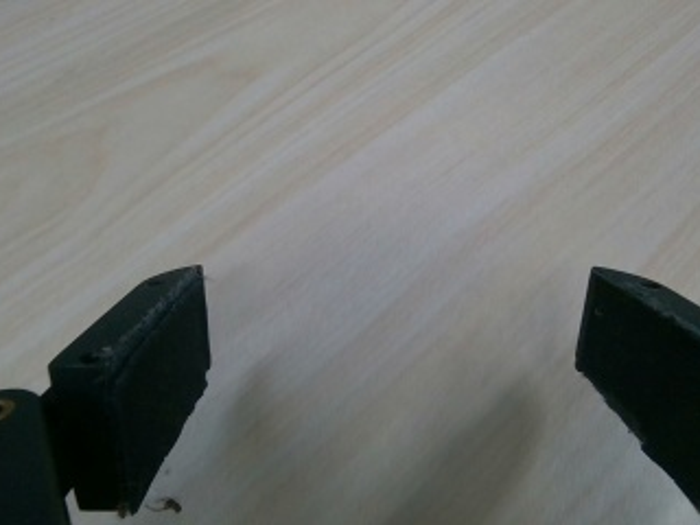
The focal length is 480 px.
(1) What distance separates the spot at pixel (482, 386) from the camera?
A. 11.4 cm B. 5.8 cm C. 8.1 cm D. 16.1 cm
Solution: A
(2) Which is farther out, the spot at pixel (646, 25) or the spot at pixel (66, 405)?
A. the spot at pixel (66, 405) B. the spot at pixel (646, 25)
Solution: B
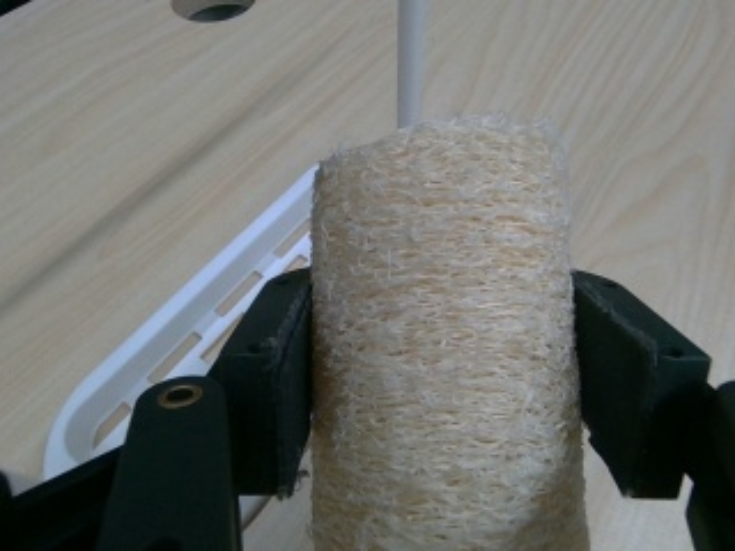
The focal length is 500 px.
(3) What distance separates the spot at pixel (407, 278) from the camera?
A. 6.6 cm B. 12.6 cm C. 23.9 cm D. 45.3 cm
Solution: A
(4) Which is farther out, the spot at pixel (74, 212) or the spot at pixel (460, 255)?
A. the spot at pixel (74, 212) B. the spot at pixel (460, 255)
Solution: A
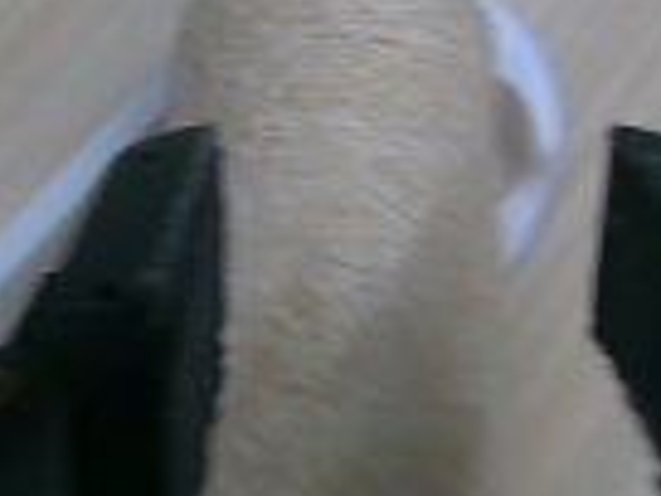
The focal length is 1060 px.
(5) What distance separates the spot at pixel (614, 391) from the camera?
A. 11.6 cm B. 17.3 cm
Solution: B
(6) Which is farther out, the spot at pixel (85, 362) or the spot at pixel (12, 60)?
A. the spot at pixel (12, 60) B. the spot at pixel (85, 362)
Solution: A
